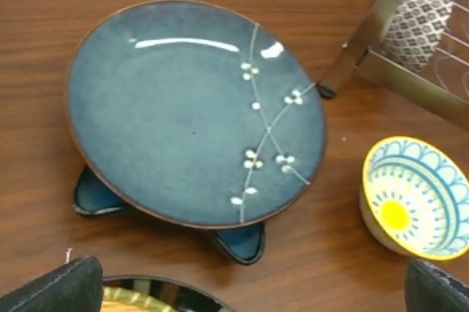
**Question:** A puck slides from the small yellow-rimmed bowl at pixel (416, 204) horizontally toward the right border of the image. Will it go over the image's central vertical line?
**Answer:** No.

**Question:** Suppose you stand behind the camera facing the same way. Which shoulder, left or right, is the small yellow-rimmed bowl at pixel (416, 204) closer to?
**Answer:** Right.

